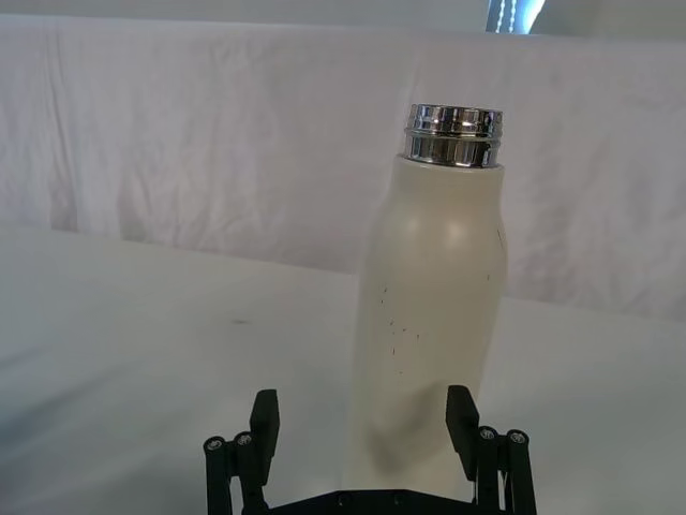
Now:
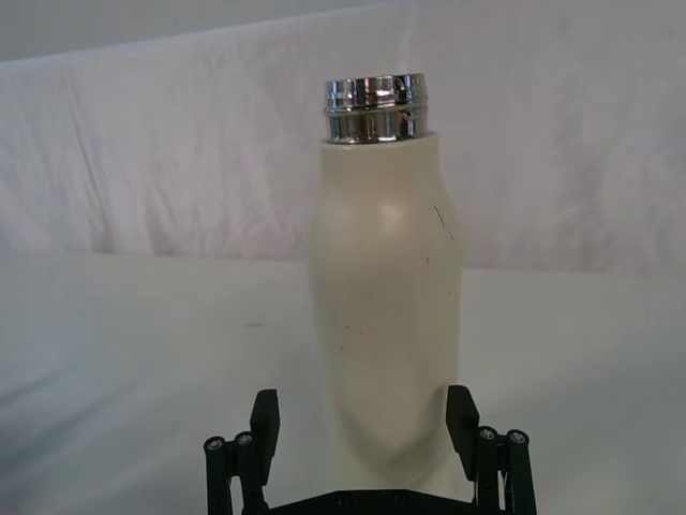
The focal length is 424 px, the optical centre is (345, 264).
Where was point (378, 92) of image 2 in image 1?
[464, 123]
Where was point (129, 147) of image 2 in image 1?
[111, 125]
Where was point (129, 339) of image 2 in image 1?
[103, 325]
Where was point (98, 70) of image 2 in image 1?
[89, 41]
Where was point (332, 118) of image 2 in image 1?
[415, 138]
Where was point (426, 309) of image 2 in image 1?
[472, 321]
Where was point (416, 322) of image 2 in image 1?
[462, 332]
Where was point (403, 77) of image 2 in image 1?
[488, 113]
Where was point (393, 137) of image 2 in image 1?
[469, 164]
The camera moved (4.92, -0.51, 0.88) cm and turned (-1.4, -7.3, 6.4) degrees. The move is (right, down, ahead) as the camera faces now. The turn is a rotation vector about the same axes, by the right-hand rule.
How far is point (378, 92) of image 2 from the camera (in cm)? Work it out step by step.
In image 1: (464, 123)
Lens distortion: small
Without the rotation = (464, 123) rotated by (1.4, 7.3, -6.4) degrees = (508, 89)
Disparity in x = 508 − 378 = 130 px
Pixels from centre = 508 − 345 = 163 px
Depth = (focal length × move right − pixels from centre × move ahead) / disparity = (424 × 4.92 − 163 × 0.88) / 130 = (2086.08 − 143.44) / 130 = 1942.64 / 130 = 14.9 cm
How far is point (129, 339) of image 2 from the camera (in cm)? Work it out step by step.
In image 1: (103, 325)
Lens distortion: small
Without the rotation = (103, 325) rotated by (1.4, 7.3, -6.4) degrees = (178, 333)
Disparity in x = 178 − 129 = 49 px
Pixels from centre = 178 − 345 = -167 px
Depth = (focal length × move right − pixels from centre × move ahead) / disparity = (424 × 4.92 − (-167) × 0.88) / 49 = (2086.08 − (-146.96)) / 49 = 2233.04 / 49 = 45.6 cm
